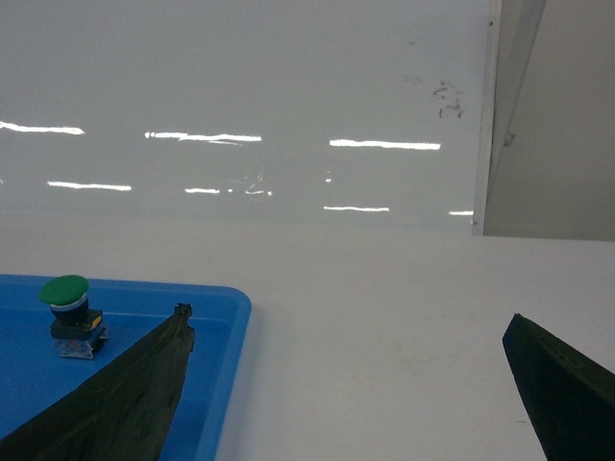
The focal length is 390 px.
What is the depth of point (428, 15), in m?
0.596
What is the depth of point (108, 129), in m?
0.614
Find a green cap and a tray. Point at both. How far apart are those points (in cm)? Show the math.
Green cap: pixel (62, 290), depth ≈ 33.8 cm
Tray: pixel (36, 376), depth ≈ 34.8 cm
Offset across the image ≈ 8.5 cm
Depth offset = 34.8 - 33.8 = 1.0 cm
Total distance = √(offset across the image² + depth offset²) = √(8.5² + 1.0²) = 8.6 cm
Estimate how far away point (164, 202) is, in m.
0.633
